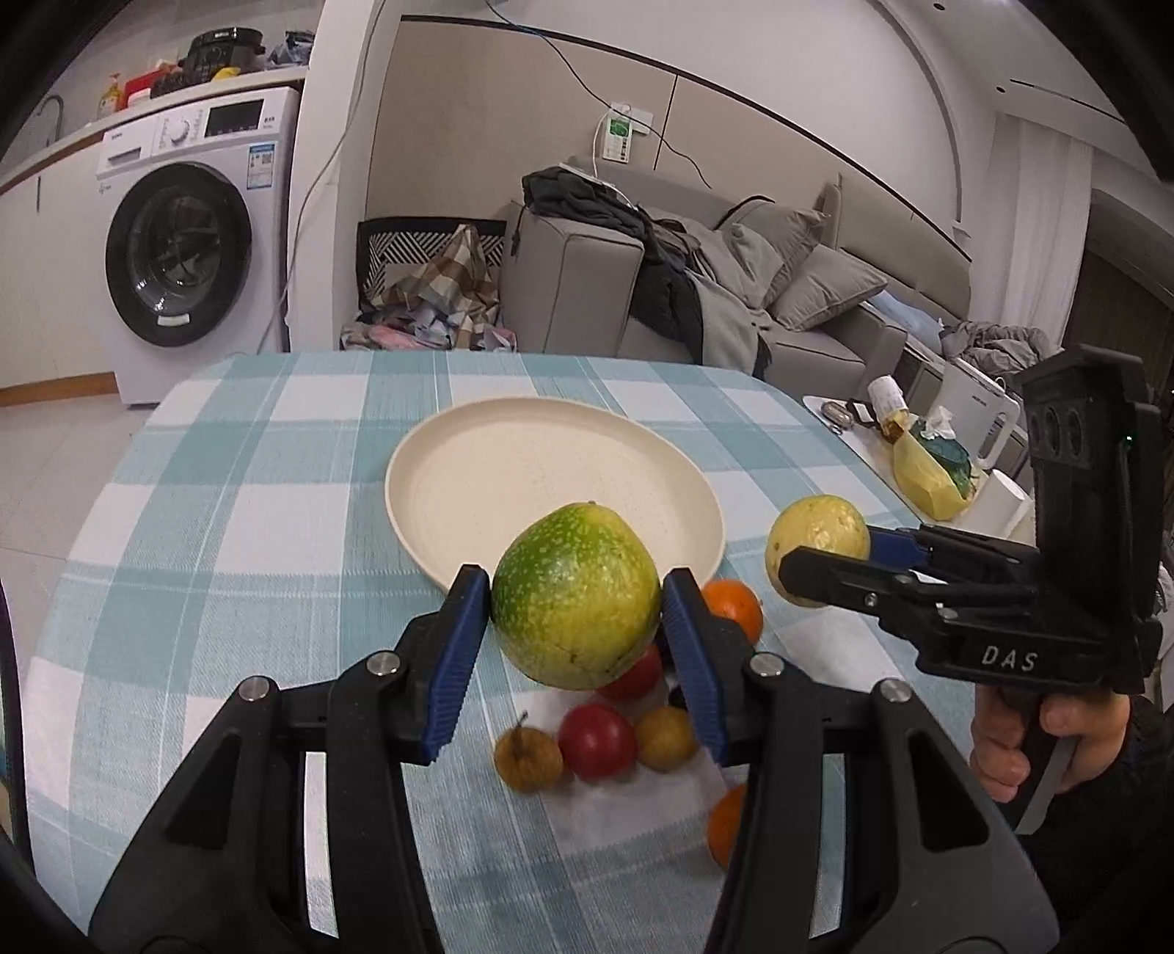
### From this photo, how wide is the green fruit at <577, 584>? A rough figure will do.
2 in wide.

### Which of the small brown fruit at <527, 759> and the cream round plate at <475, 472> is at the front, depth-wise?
the small brown fruit

